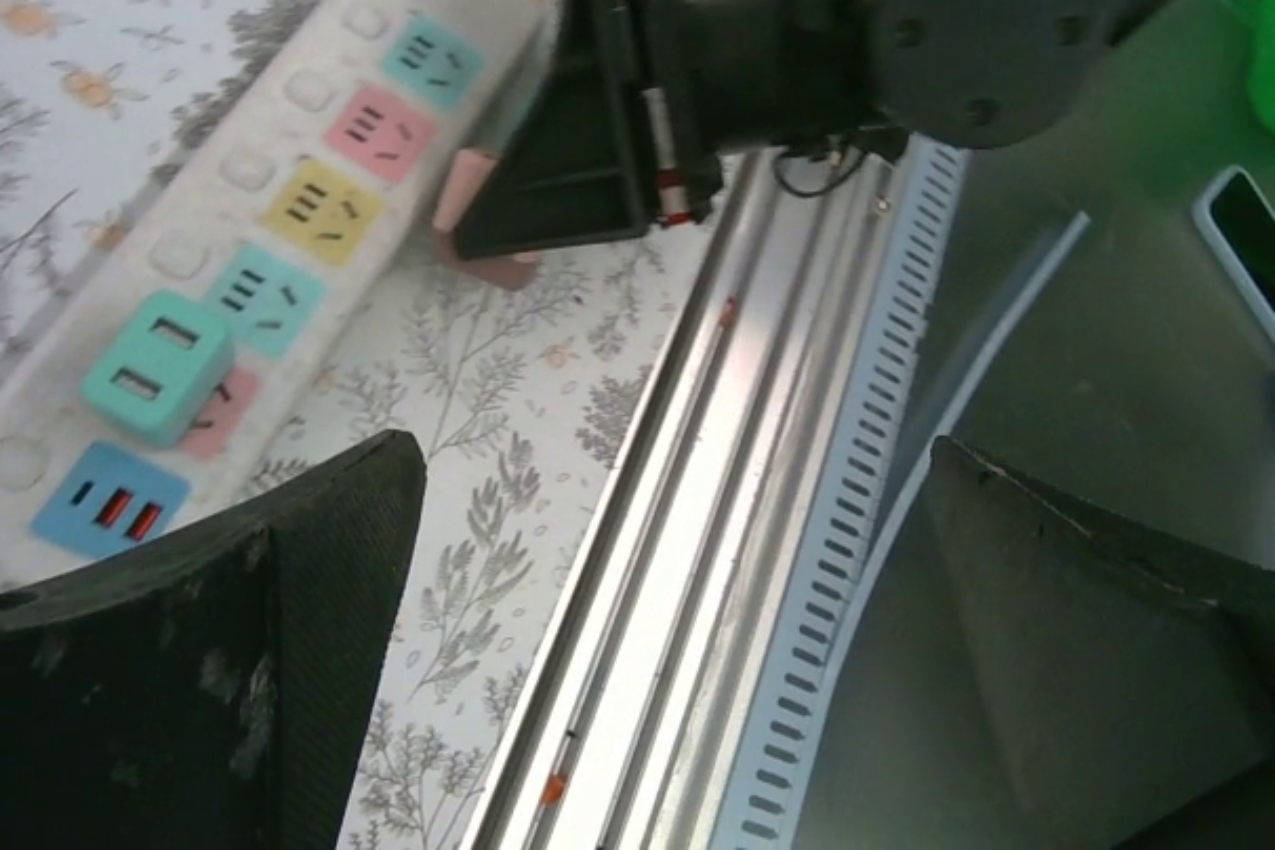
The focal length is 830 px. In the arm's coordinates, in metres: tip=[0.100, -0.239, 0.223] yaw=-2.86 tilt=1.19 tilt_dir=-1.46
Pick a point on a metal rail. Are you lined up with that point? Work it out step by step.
Metal rail: pixel (716, 474)
Where the gripper would land, going straight down: (468, 526)
Gap right in the image: about 0.116 m
Gap up in the image: about 0.029 m
Image right, in the arm's axes = (cos(yaw), sin(yaw)) = (cos(-2.86), sin(-2.86)) = (-0.961, -0.278)
Image up, in the arm's axes = (-sin(yaw), cos(yaw)) = (0.278, -0.961)
Move = gap right * image right + gap up * image up = 0.116 * (-0.961, -0.278) + 0.029 * (0.278, -0.961) = (-0.103, -0.060) m
Goal = tip + move = (0.100, -0.239) + (-0.103, -0.060) = (-0.003, -0.299) m
Distance to move = sqrt((-0.103)^2 + (-0.060)^2) = 0.119 m
Lined up (within 0.02 m)? 0.119 >= 0.02, so no
